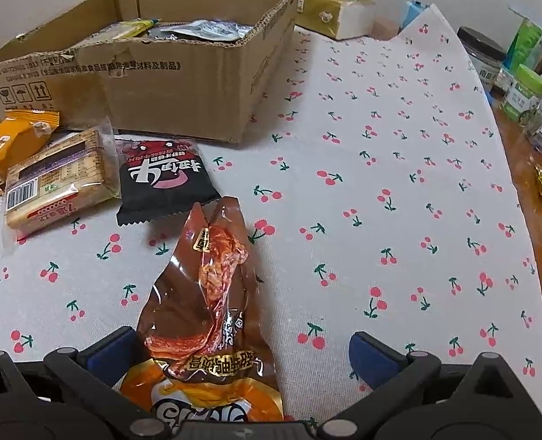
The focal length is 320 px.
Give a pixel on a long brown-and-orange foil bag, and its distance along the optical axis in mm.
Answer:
[211, 307], 131 mm

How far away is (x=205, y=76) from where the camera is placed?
0.18 metres

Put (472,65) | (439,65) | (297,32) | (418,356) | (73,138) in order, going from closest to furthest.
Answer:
(418,356) < (73,138) < (472,65) < (439,65) < (297,32)

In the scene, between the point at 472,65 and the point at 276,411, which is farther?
the point at 472,65

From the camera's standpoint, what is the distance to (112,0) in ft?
1.10

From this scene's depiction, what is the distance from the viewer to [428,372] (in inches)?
2.94

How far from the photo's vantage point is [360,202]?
206 millimetres

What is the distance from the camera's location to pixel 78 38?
304 millimetres

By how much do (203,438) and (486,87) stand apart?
471 millimetres

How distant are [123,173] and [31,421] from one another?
149 mm

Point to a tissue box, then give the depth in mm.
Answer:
[332,11], 353 mm

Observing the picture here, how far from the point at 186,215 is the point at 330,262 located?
0.285 ft

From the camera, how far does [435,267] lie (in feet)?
0.59

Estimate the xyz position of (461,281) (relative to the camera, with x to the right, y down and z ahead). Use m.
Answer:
(0.120, 0.035, 0.177)

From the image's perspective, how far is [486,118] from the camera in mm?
278

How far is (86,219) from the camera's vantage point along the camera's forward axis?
180mm

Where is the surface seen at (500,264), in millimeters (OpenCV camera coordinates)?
(164, 26, 188)

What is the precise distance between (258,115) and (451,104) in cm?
22.3

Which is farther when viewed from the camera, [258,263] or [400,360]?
[258,263]
